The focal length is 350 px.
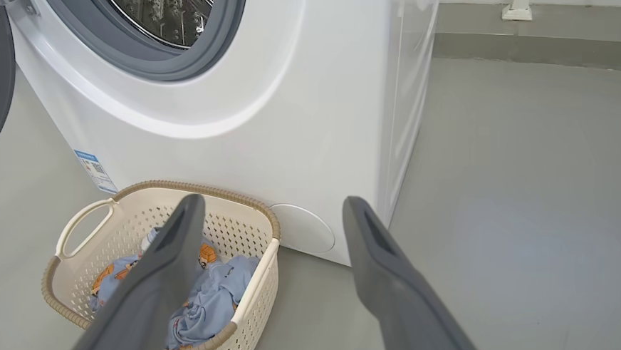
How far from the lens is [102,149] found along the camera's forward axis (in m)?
0.575

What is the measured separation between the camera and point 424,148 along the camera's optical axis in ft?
2.412

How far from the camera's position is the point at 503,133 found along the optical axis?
75.3 cm

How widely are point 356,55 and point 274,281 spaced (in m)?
0.279

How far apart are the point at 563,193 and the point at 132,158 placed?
706 mm

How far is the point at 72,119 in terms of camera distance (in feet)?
1.806

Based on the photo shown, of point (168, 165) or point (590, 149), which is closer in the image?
point (168, 165)

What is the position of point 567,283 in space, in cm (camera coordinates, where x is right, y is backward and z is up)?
(33.2, -51.1, -13.9)

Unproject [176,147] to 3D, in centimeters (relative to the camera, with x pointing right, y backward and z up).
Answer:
(-19.1, -49.0, 3.8)

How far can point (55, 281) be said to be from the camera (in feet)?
1.357

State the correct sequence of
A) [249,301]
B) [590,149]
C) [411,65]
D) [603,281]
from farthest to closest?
[590,149]
[603,281]
[411,65]
[249,301]

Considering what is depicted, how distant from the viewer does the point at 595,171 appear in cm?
65.9

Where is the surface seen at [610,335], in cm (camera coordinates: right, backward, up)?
(34.6, -46.0, -18.5)

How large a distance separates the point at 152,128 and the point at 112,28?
145 mm

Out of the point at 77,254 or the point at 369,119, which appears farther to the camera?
the point at 77,254

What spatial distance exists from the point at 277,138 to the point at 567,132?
0.628 metres

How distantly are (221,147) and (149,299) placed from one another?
398 mm

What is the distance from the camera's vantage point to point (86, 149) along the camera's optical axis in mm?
600

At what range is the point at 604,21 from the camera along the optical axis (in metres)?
0.931

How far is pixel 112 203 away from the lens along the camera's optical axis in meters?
0.502

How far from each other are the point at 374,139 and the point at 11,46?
0.489m

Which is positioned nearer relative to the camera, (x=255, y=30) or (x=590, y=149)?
(x=255, y=30)

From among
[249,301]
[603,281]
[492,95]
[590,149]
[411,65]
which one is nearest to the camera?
[249,301]
